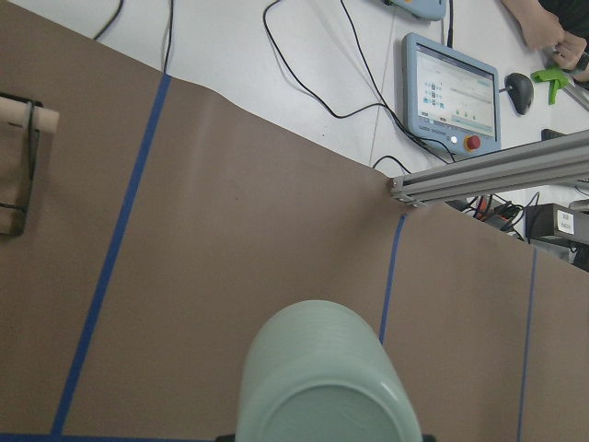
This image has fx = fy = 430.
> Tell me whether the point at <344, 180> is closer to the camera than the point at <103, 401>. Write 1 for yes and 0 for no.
0
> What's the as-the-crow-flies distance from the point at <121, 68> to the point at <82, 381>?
approx. 0.327 m
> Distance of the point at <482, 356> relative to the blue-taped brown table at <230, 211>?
approx. 0.545 m
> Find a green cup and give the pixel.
<317, 378>
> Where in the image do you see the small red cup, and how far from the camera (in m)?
I can't see the small red cup here.
